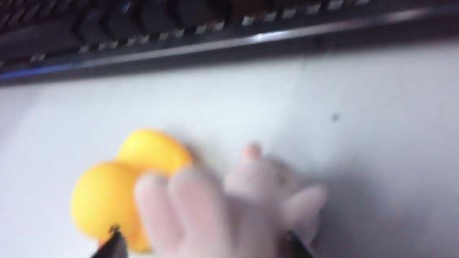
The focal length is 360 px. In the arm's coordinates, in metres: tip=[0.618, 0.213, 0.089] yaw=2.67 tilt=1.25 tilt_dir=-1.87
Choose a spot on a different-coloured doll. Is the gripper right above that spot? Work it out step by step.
Different-coloured doll: pixel (235, 219)
Going straight down, the gripper lands at: (205, 235)
Error right in the picture ≈ 0.012 m
Error up in the picture ≈ 0.001 m
Picture right, in the arm's axes = (cos(yaw), sin(yaw)) = (cos(2.67), sin(2.67)) = (-0.891, 0.454)
Picture up, in the arm's axes = (-sin(yaw), cos(yaw)) = (-0.454, -0.891)
Move = error right × picture right + error up × picture up = 0.012 × (-0.891, 0.454) + 0.001 × (-0.454, -0.891) = (-0.011, 0.005) m
Target = tip + move = (0.618, 0.213) + (-0.011, 0.005) = (0.607, 0.218) m
Length of the move = √((-0.011)² + 0.005²) = 0.012 m
Lined up (within 0.02 m)? 0.012 < 0.02, so yes
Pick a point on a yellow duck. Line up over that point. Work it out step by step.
Yellow duck: pixel (110, 202)
Going straight down, the gripper lands at: (205, 235)
Error right in the picture ≈ -0.044 m
Error up in the picture ≈ 0.017 m
Picture right, in the arm's axes = (cos(yaw), sin(yaw)) = (cos(2.67), sin(2.67)) = (-0.891, 0.454)
Picture up, in the arm's axes = (-sin(yaw), cos(yaw)) = (-0.454, -0.891)
Move = error right × picture right + error up × picture up = -0.044 × (-0.891, 0.454) + 0.017 × (-0.454, -0.891) = (0.031, -0.035) m
Target = tip + move = (0.618, 0.213) + (0.031, -0.035) = (0.649, 0.178) m
Length of the move = √(0.031² + (-0.035)²) = 0.047 m
Lined up to begin with (within 0.02 m)? 0.047 ≥ 0.02, so no
